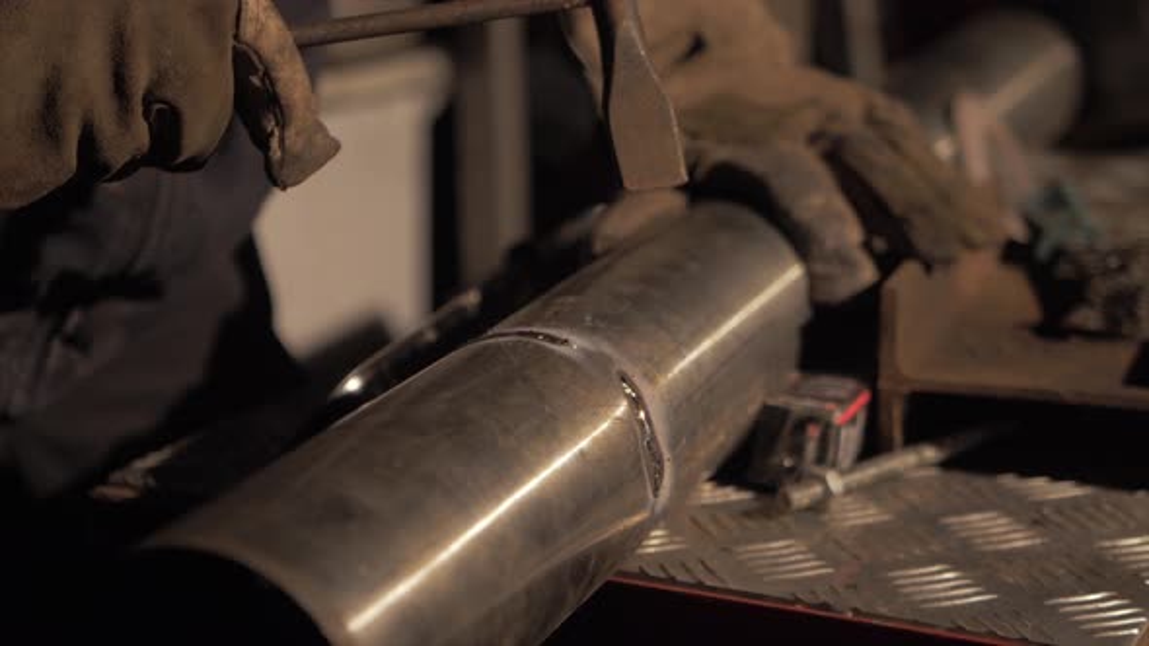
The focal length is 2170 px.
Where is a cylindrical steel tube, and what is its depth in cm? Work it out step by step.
Location: (998, 76)
Edge pixels: (890, 84), (1083, 71)
Size in the image = sqrt((1083 - 890)^2 + (84 - 71)^2) = 193 px
Real size: about 17.6 cm
Distance = focal length * real size / size in the image = 2170 * 17.6 / 193 = 197.9 cm
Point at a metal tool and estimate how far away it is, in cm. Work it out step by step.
Location: (879, 469)
Edge pixels: (783, 501), (998, 430)
Size in the image = sqrt((998 - 783)^2 + (501 - 430)^2) = 226 px
Real size: about 13.5 cm
Distance = focal length * real size / size in the image = 2170 * 13.5 / 226 = 129.6 cm
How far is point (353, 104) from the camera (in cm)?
248.0
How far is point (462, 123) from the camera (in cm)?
261.0
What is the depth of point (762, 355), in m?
1.300
